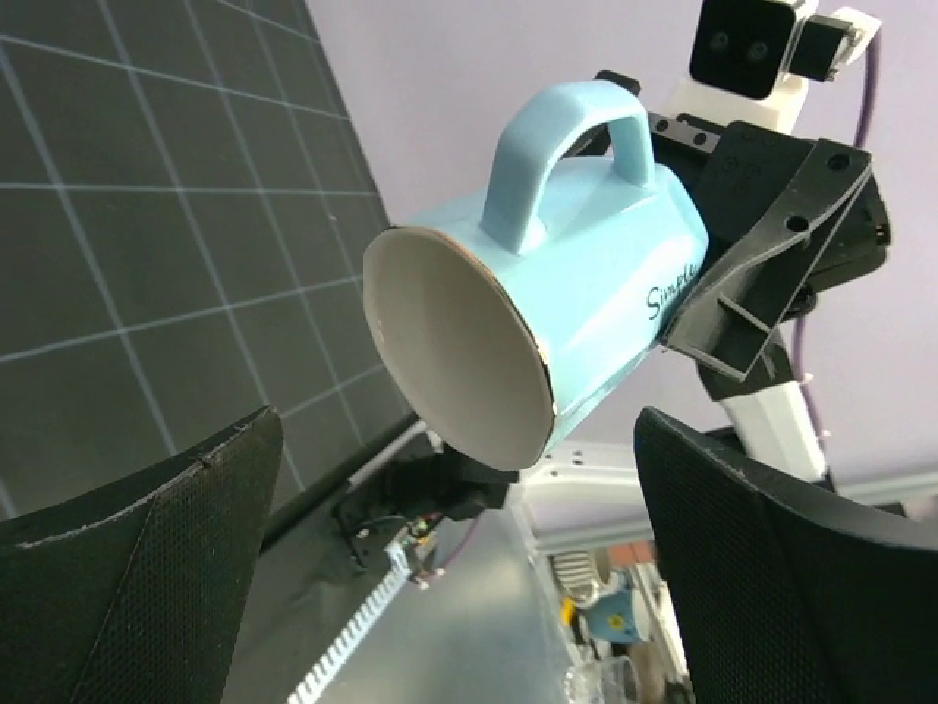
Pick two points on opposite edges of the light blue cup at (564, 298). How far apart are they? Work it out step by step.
Real span ≈ 7.1 cm
Edge pixels: (472, 194), (629, 371)
Span in pixels = √((629 - 472)² + (371 - 194)²) = 237 px
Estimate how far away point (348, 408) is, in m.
0.612
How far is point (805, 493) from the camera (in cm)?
9.2
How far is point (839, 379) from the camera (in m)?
0.717
